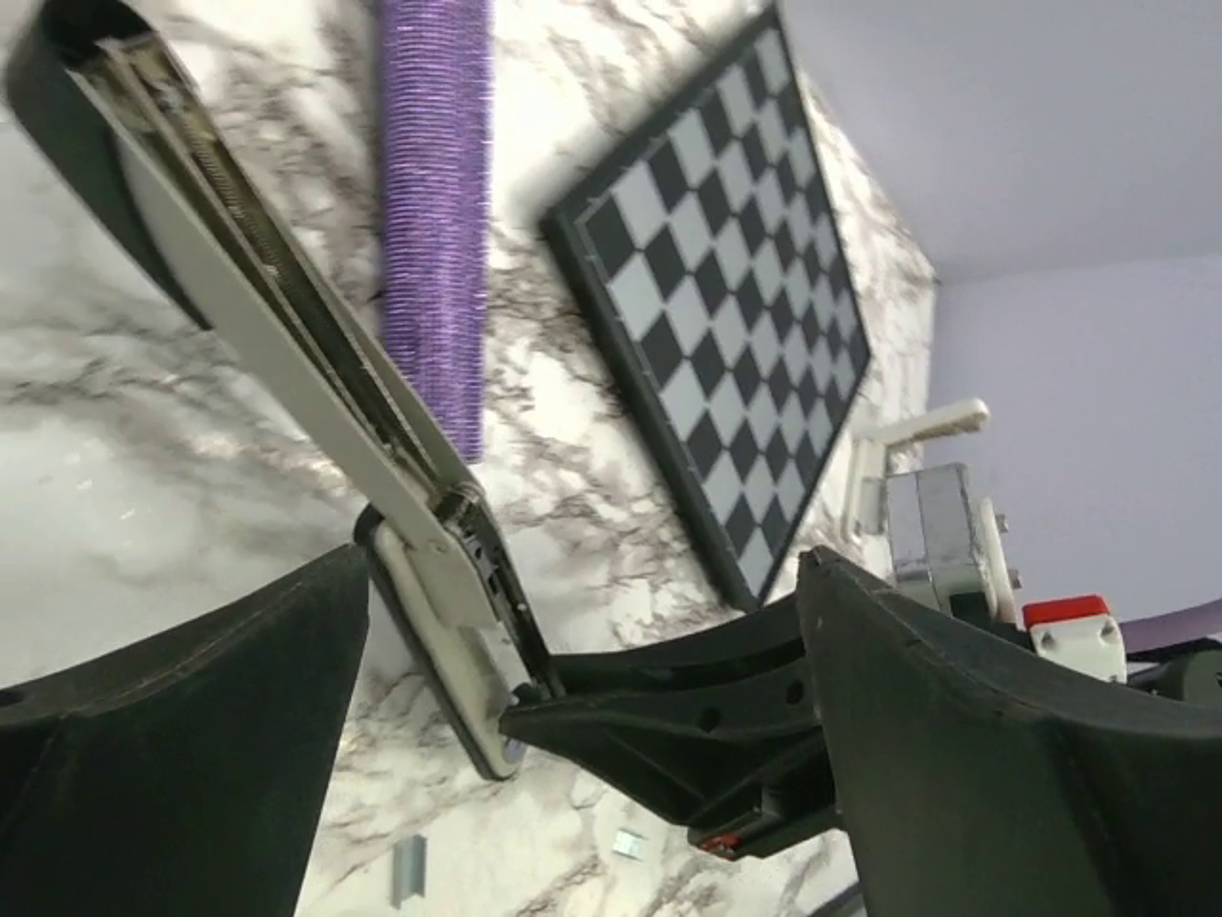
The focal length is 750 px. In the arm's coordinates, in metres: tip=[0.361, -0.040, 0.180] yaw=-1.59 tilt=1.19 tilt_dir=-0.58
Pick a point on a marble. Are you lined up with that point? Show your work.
Marble: at (163, 488)
Where the gripper would land if it went straight down: (205, 535)
Offset right in the image ~ -0.013 m
Offset up in the image ~ 0.015 m
Image right, in the arm's axes = (cos(yaw), sin(yaw)) = (cos(-1.59), sin(-1.59)) = (-0.019, -1.000)
Image up, in the arm's axes = (-sin(yaw), cos(yaw)) = (1.000, -0.019)
Move = offset right * image right + offset up * image up = -0.013 * (-0.019, -1.000) + 0.015 * (1.000, -0.019) = (0.015, 0.013) m
Goal = tip + move = (0.361, -0.040) + (0.015, 0.013) = (0.376, -0.027) m
Length of the move = sqrt(0.015**2 + 0.013**2) = 0.01985 m
Lined up (within 0.02 m)? 0.01985 < 0.02, so yes
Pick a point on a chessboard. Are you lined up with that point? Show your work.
Chessboard: at (697, 249)
Where the gripper would land if it went straight down: (205, 535)
Offset right in the image ~ 0.268 m
Offset up in the image ~ 0.159 m
Image right, in the arm's axes = (cos(yaw), sin(yaw)) = (cos(-1.59), sin(-1.59)) = (-0.019, -1.000)
Image up, in the arm's axes = (-sin(yaw), cos(yaw)) = (1.000, -0.019)
Move = offset right * image right + offset up * image up = 0.268 * (-0.019, -1.000) + 0.159 * (1.000, -0.019) = (0.154, -0.271) m
Goal = tip + move = (0.361, -0.040) + (0.154, -0.271) = (0.515, -0.311) m
Length of the move = sqrt(0.154**2 + (-0.271)**2) = 0.312 m
Lined up (within 0.02 m)? 0.312 >= 0.02, so no
